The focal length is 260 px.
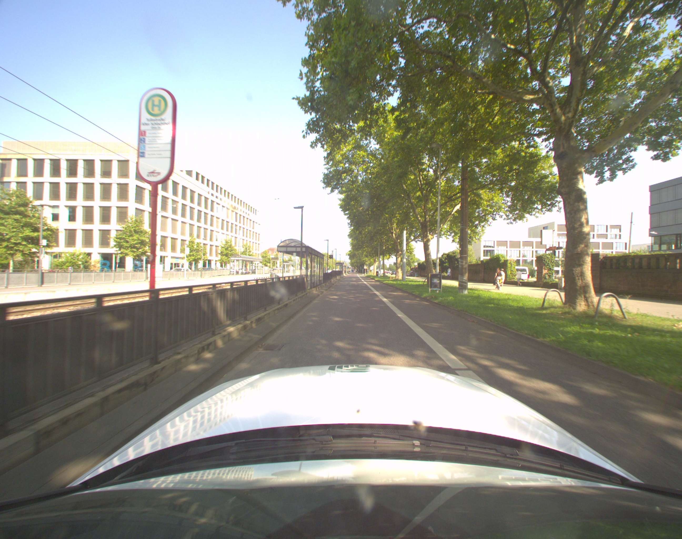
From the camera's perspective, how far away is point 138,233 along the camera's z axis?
33839 millimetres

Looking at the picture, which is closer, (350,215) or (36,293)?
(36,293)

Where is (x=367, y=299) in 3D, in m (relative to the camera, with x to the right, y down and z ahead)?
(1.13, 1.60, 13.17)

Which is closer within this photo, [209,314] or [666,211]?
[209,314]

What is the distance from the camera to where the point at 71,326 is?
4.89m

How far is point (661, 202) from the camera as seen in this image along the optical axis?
41364 millimetres

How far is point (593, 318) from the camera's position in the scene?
6.92 m

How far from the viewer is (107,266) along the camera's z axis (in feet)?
144

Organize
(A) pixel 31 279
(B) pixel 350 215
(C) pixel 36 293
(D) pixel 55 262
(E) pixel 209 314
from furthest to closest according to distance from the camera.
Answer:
1. (D) pixel 55 262
2. (B) pixel 350 215
3. (A) pixel 31 279
4. (C) pixel 36 293
5. (E) pixel 209 314

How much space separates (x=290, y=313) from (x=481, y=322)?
18.9 ft

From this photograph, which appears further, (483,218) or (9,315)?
(483,218)

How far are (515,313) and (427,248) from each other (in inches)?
582

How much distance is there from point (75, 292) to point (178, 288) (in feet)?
24.1

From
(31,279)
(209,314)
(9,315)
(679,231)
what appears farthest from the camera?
(679,231)

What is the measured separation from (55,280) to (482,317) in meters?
22.5

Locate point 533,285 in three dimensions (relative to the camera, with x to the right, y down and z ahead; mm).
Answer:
(16154, 1492, 22003)

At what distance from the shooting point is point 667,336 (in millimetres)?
5162

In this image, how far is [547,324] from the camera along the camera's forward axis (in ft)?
20.3

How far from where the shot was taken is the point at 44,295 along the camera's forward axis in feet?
36.2

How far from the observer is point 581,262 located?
7.74 m

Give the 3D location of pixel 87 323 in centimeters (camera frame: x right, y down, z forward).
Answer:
(-522, 110, 515)

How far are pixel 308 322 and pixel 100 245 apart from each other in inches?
2020

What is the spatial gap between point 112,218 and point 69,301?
39.8 meters
